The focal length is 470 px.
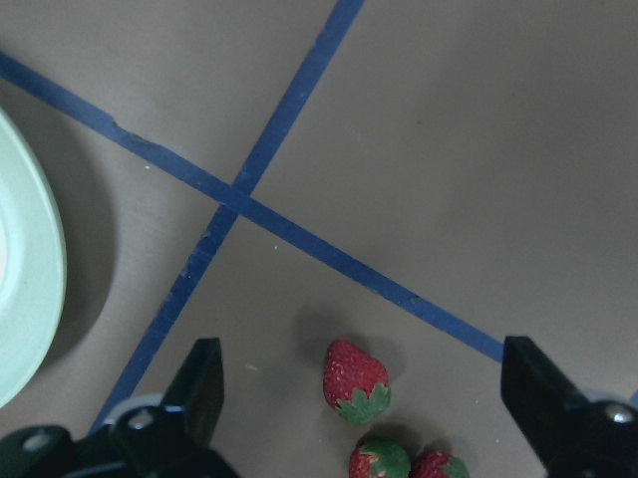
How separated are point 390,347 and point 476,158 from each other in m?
0.102

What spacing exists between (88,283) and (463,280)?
0.181 metres

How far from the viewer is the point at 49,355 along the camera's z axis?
234 millimetres

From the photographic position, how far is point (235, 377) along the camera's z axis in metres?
0.240

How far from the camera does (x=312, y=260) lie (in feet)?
0.734

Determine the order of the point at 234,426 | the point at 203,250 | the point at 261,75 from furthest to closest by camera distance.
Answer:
the point at 234,426 > the point at 203,250 > the point at 261,75

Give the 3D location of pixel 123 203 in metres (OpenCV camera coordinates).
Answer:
(-0.094, -0.016, 0.214)

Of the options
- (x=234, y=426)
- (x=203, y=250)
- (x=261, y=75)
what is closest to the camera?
(x=261, y=75)

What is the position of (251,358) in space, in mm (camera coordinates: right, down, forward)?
(-38, 61, 238)

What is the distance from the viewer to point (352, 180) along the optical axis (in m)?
0.214

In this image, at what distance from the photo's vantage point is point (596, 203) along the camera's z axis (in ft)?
0.717

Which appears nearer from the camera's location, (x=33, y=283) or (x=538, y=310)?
(x=33, y=283)

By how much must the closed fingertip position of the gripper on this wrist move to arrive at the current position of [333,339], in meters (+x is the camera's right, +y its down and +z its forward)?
(-0.008, 0.013, 0.077)

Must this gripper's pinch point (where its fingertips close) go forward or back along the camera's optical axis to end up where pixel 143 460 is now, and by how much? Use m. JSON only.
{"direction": "back", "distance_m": 0.074}

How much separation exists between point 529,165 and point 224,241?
145mm

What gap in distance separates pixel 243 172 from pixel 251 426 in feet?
0.446

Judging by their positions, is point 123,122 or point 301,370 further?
point 301,370

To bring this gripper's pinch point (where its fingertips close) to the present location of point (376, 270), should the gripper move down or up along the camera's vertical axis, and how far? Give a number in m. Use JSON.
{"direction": "up", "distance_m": 0.023}

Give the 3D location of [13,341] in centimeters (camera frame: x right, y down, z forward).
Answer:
(-14.5, 4.8, 21.4)

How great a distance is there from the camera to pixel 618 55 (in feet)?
0.658

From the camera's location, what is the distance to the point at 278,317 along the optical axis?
0.232 metres

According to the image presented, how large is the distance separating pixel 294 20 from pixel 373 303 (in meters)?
0.134

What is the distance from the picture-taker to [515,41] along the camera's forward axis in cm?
19.8

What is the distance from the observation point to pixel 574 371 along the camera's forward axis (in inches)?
9.58

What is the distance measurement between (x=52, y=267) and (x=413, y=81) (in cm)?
17.6

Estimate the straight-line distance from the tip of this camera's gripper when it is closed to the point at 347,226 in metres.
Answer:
0.075

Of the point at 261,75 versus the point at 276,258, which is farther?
the point at 276,258
